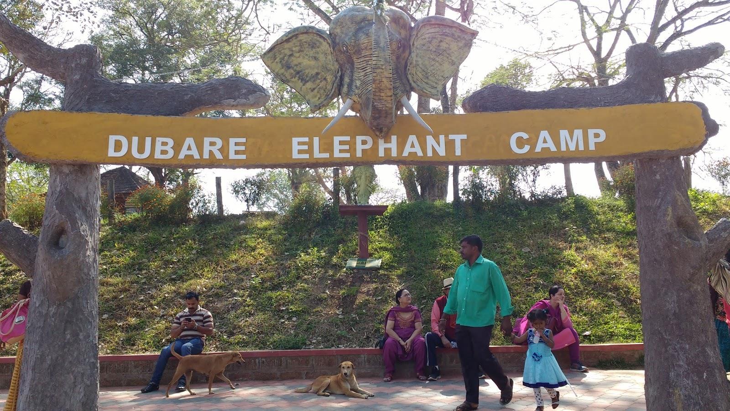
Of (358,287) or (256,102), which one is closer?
(256,102)

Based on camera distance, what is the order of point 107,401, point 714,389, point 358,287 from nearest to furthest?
point 714,389 → point 107,401 → point 358,287

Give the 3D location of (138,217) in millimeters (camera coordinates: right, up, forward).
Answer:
(-4764, -254, 12531)

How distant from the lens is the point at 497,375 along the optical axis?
16.1 ft

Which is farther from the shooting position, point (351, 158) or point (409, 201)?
point (409, 201)

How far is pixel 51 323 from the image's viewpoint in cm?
423

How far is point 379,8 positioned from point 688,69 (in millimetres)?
2620

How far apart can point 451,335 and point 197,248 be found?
5695 mm

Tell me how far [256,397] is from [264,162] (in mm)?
2624

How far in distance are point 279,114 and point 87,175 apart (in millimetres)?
16564

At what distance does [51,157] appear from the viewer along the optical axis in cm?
445

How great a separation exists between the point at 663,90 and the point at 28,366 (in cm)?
530

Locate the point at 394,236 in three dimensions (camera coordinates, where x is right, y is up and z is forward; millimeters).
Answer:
(570, -596, 11383)

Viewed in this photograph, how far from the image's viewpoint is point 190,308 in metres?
6.90

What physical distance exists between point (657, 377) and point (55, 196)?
4.62 metres

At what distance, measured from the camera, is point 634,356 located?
717 centimetres

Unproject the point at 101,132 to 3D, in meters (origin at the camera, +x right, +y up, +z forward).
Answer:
(-2.01, 0.56, 4.55)

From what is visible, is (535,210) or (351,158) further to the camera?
(535,210)

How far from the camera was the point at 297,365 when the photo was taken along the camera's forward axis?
287 inches

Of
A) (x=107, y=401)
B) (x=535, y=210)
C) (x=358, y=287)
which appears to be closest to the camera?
(x=107, y=401)

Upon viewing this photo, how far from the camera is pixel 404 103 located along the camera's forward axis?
4703mm

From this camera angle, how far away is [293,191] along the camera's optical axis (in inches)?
684

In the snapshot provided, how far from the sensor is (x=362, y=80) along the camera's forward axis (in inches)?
181
